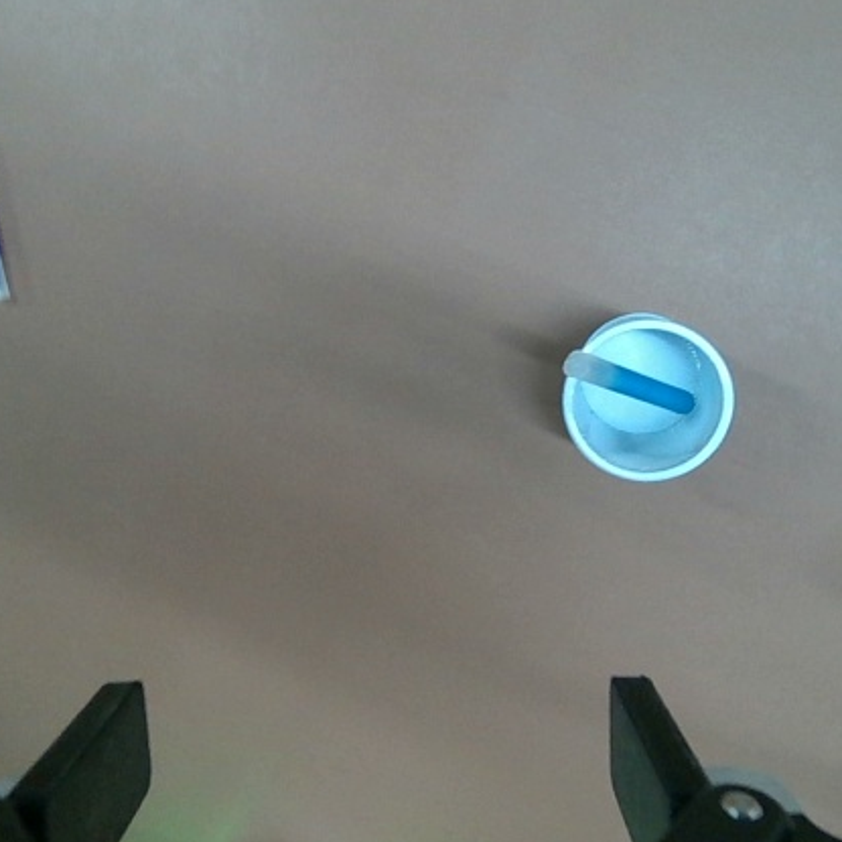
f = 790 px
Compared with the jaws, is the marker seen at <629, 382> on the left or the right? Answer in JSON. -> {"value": "right"}
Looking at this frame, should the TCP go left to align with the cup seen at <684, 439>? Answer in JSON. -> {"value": false}
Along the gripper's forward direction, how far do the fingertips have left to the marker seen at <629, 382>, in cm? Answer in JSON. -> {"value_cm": 29}
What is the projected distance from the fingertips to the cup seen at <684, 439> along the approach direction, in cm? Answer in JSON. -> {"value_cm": 30}
